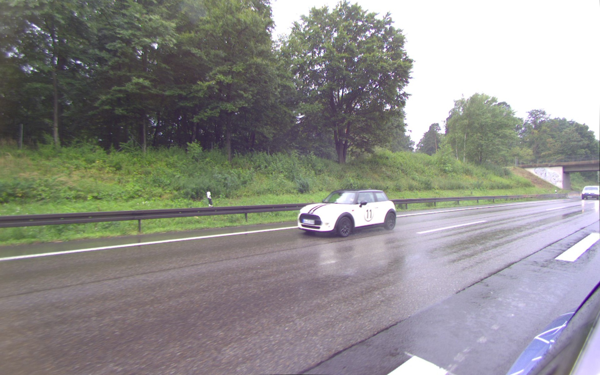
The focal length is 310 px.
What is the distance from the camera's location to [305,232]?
32.0 feet

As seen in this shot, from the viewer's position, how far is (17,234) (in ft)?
28.1

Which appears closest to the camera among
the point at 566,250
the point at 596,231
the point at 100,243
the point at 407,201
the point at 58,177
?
the point at 566,250

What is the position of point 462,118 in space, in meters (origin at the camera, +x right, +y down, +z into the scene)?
(25.00, -9.51, 46.62)

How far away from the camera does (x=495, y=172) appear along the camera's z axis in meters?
44.6

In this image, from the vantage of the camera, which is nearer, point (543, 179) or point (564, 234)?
point (564, 234)

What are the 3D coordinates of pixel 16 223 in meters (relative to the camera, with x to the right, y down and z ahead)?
(-7.36, 1.00, 8.16)

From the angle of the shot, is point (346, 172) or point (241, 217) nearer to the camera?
point (241, 217)

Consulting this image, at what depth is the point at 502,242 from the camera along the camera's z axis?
812 cm

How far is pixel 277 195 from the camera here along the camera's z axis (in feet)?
55.4

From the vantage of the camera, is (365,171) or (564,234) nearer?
(564,234)

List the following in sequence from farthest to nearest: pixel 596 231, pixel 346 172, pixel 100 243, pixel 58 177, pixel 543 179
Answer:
pixel 543 179 → pixel 346 172 → pixel 58 177 → pixel 596 231 → pixel 100 243

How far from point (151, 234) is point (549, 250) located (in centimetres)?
1081

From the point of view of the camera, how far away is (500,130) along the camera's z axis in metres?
47.9

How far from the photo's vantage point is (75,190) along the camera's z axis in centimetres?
1165

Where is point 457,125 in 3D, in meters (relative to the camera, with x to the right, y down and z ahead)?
(24.24, -8.43, 46.58)

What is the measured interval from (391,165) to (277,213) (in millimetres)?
20223

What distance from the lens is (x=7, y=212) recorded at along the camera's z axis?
966 centimetres

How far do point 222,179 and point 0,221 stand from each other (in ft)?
31.4

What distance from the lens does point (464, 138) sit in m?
45.4

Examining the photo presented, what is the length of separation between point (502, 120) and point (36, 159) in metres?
57.6

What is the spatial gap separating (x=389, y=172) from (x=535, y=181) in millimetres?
40305

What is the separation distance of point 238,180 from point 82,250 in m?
7.85
